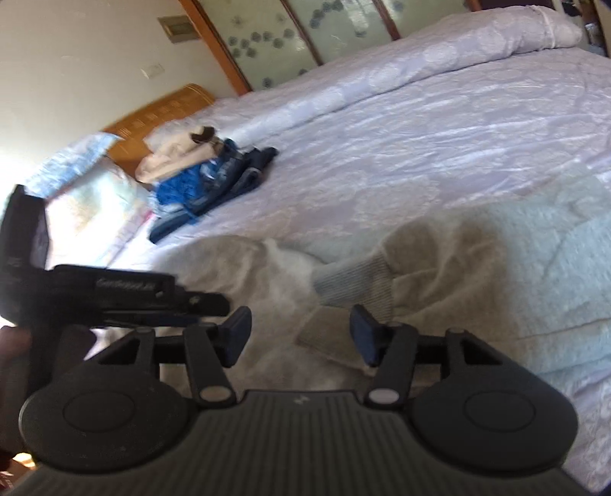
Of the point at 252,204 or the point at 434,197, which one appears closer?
the point at 434,197

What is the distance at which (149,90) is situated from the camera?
1.387 metres

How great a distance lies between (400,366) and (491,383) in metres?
0.026

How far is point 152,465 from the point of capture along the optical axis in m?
0.034

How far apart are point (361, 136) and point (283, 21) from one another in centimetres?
189.7

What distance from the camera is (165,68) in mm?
1493

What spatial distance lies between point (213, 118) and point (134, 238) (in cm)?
76.1

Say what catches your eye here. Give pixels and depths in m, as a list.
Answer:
- pants (535,275): 0.142 m
- pillow (88,213): 0.716 m
- wooden headboard (160,114): 1.366 m
- wardrobe (305,27): 1.667 m

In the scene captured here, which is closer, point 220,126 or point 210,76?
point 220,126

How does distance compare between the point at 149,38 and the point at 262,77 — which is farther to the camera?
the point at 262,77

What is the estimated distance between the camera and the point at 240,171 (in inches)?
23.01

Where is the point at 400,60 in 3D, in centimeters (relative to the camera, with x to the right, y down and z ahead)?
(28.6, -55.5, 67.6)

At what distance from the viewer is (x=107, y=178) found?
0.809 meters

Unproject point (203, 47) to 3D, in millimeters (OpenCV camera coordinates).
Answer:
(-819, -1644, 1812)

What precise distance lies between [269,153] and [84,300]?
555mm

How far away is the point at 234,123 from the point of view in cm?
102.9

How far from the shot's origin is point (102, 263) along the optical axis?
698 millimetres

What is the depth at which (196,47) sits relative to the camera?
175.0cm
